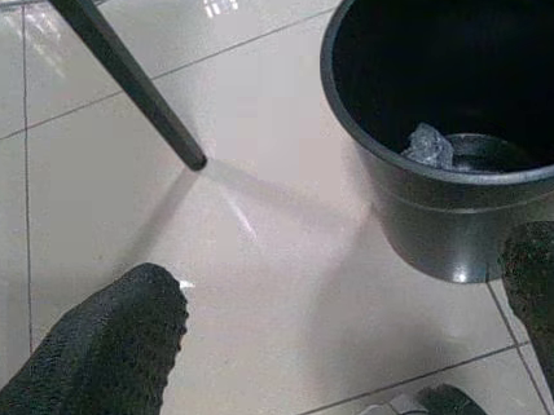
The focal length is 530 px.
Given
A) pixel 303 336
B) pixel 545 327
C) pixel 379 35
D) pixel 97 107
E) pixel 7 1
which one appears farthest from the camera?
pixel 7 1

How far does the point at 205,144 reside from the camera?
0.77 m

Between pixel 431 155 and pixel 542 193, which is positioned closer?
pixel 542 193

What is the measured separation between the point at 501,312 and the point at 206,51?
1.924 ft

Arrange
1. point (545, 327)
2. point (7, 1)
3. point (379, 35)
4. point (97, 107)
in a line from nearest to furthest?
point (545, 327)
point (379, 35)
point (97, 107)
point (7, 1)

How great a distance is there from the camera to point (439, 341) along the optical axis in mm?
550

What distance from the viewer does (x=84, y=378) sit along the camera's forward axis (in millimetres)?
65

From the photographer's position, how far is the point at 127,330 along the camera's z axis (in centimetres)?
7.7

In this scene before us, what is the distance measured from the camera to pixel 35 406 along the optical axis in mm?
61

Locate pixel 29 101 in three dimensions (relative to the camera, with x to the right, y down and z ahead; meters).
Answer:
(-0.412, -0.175, 0.911)

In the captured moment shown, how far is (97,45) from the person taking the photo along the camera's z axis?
535mm

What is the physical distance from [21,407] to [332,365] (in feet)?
1.76

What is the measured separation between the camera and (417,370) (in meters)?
0.54

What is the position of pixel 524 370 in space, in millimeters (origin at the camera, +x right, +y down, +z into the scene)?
(255, 168, 518)

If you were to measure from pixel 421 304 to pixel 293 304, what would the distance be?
0.482 feet

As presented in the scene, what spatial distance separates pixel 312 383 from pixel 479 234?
254 millimetres

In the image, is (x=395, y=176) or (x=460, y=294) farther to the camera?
(x=460, y=294)

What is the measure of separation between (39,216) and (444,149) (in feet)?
1.90

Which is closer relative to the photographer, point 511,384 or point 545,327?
point 545,327

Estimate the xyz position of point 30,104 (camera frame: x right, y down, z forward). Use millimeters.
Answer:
(-409, -170, 908)

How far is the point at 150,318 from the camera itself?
3.36 inches

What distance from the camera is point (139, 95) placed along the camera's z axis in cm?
60.1

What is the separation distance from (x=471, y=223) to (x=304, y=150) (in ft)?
1.13
